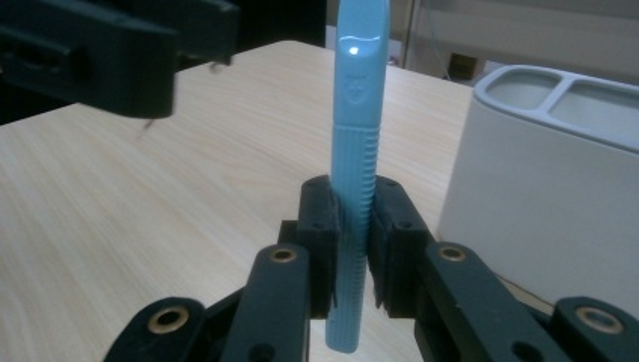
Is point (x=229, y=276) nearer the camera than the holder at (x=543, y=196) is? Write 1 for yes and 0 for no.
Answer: 0
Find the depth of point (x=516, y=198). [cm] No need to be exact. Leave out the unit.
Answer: 18
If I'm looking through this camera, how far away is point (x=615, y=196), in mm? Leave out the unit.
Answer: 146
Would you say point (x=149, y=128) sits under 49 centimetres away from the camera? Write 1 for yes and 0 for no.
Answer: 1
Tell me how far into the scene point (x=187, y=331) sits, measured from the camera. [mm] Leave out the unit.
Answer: 52
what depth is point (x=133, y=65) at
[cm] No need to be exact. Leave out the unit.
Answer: 8
